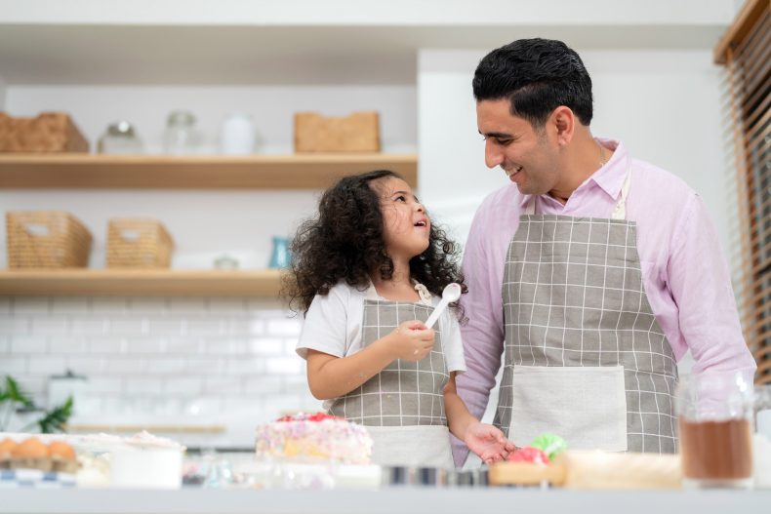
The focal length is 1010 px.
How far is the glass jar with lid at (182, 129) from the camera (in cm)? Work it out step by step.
Edge pixels: (180, 110), (180, 154)
Physical span ~ 19.4 cm
Span in the image = 154 - 110 = 44 px
Depth = focal length * physical span / span in the image = 1010 * 19.4 / 44 = 445.3 cm
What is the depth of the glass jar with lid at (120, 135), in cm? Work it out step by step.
Edge pixels: (96, 144), (143, 144)
Physical span ~ 19.7 cm
Span in the image = 143 - 96 = 47 px
Depth = focal length * physical span / span in the image = 1010 * 19.7 / 47 = 423.3 cm
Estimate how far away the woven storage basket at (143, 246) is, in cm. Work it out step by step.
Edge pixels: (105, 243), (174, 243)
Physical span ~ 27.6 cm
Span in the image = 174 - 105 = 69 px
Depth = focal length * physical span / span in the image = 1010 * 27.6 / 69 = 404.0 cm
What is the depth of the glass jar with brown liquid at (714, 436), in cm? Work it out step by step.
Edge pixels: (717, 372), (717, 487)
Physical span ~ 11.5 cm
Span in the image = 487 - 372 = 115 px
Depth = focal length * physical span / span in the image = 1010 * 11.5 / 115 = 101.0 cm
